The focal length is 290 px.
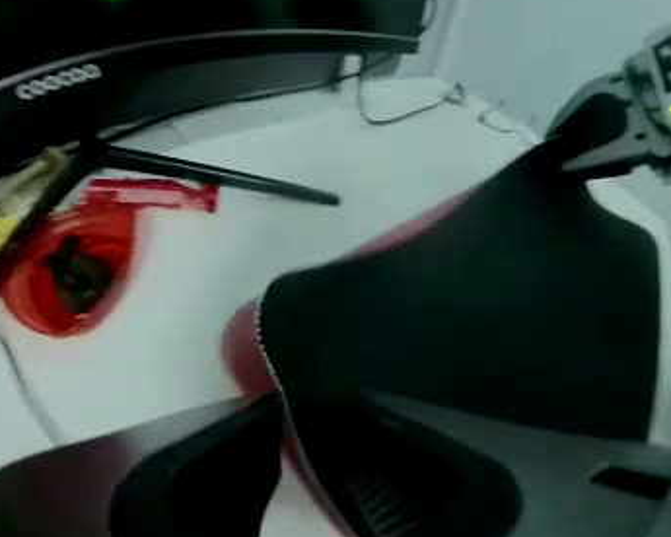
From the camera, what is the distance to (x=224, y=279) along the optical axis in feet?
0.59

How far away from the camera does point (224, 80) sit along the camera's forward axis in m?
0.30

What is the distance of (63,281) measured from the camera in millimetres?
131

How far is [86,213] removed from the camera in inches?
6.29

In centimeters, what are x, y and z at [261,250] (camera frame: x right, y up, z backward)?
(-5.2, 1.3, -20.2)

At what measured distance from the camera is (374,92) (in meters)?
0.47

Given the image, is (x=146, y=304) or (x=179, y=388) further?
(x=146, y=304)

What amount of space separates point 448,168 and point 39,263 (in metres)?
0.41

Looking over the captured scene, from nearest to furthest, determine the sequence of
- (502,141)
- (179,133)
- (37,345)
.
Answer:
1. (37,345)
2. (179,133)
3. (502,141)

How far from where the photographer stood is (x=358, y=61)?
16.25 inches

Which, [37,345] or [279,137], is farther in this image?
[279,137]

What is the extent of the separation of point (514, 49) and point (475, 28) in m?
0.10

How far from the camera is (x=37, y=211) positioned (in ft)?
0.48

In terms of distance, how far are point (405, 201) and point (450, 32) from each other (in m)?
0.61

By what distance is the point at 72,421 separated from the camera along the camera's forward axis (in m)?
0.11

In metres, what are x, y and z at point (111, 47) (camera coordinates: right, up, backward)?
(-0.114, 0.115, -0.103)

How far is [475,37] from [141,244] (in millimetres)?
783

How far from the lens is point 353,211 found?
251 millimetres

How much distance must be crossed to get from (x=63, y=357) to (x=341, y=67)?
0.49m

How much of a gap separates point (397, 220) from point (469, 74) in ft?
1.98

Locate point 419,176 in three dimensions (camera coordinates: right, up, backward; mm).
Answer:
(95, 102, -316)

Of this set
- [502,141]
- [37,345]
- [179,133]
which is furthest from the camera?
[502,141]

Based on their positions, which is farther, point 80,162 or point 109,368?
point 80,162
